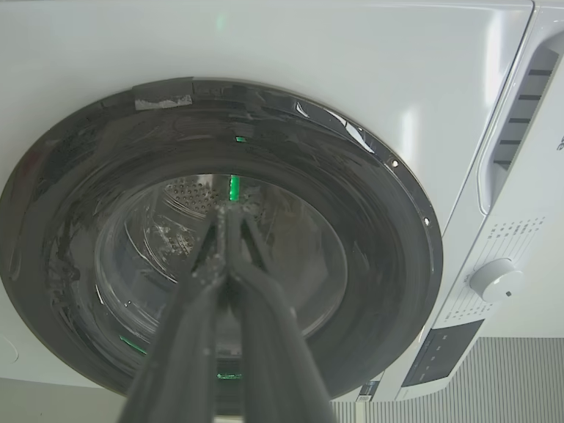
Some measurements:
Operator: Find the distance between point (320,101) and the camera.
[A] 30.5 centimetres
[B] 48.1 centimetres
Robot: A
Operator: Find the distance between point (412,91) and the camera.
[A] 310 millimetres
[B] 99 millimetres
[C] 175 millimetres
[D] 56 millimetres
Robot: A
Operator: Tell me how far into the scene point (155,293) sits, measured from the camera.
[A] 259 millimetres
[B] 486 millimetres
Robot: B
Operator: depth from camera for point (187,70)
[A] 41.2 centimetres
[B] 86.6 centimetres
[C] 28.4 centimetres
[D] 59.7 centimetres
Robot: C
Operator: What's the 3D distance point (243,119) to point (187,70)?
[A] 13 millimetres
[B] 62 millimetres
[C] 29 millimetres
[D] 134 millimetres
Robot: B
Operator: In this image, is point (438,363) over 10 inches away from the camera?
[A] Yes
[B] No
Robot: A
